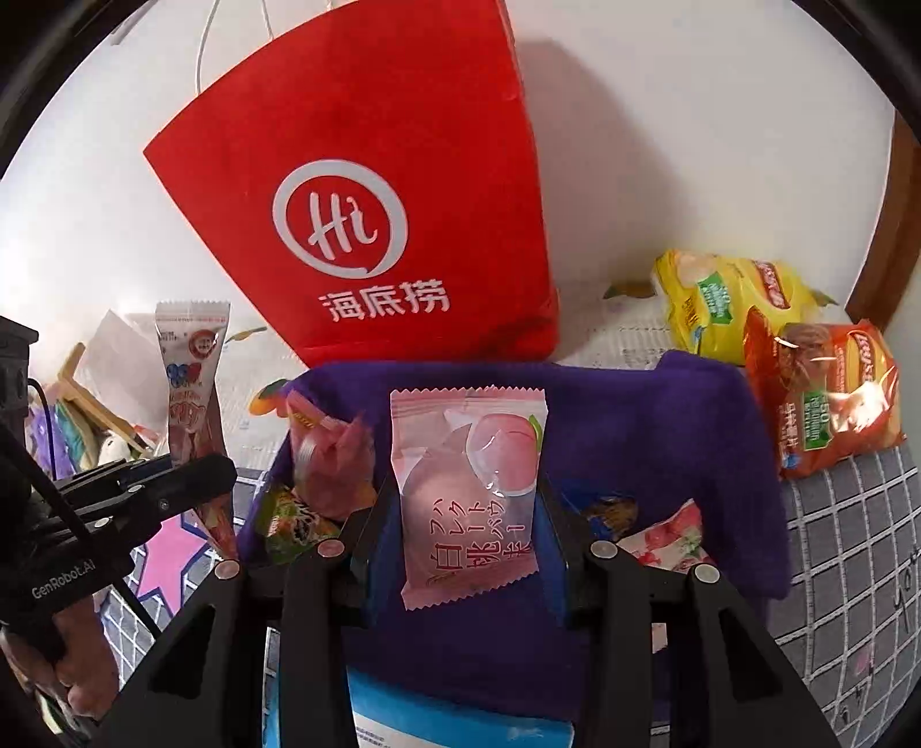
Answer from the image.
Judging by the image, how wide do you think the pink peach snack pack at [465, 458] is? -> 40 mm, roughly.
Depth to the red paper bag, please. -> It's about 147 mm away.
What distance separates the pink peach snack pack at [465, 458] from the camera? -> The camera is 104 mm from the pink peach snack pack at [465, 458].
